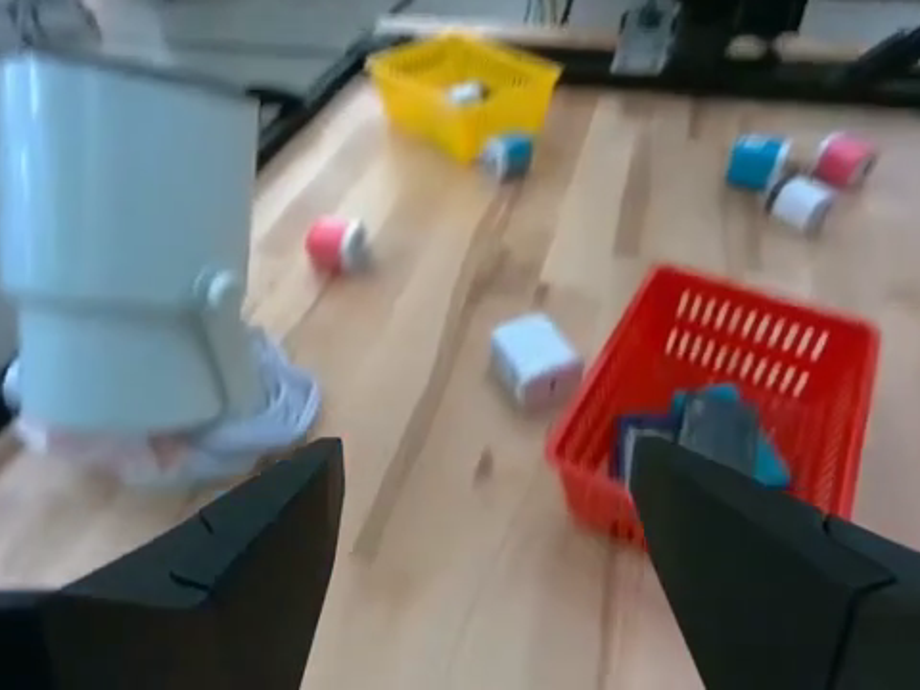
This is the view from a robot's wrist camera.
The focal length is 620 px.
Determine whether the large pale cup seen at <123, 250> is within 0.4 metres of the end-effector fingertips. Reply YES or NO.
YES

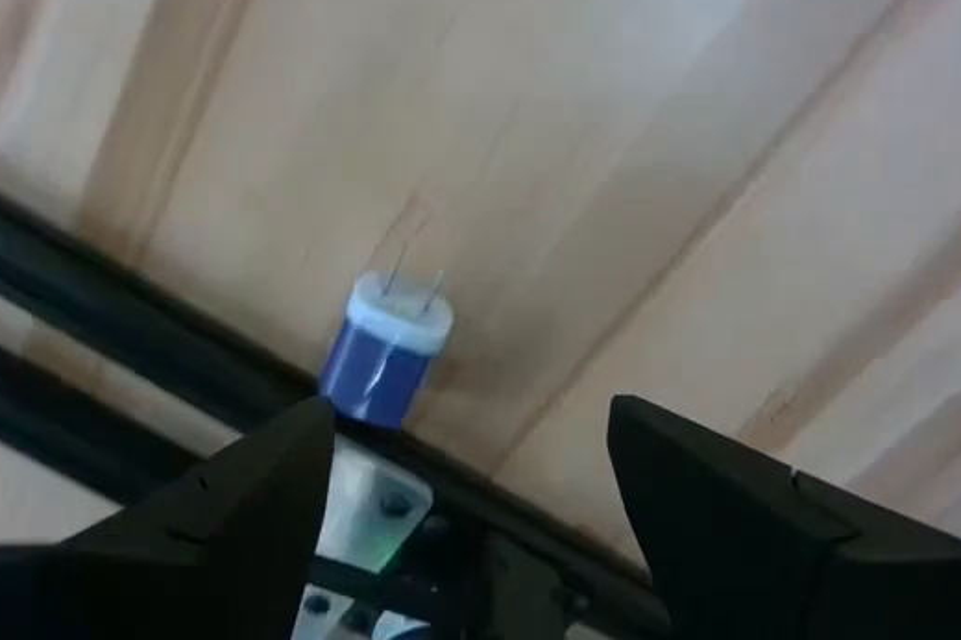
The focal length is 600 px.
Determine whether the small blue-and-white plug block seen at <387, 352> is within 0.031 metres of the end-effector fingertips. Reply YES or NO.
NO

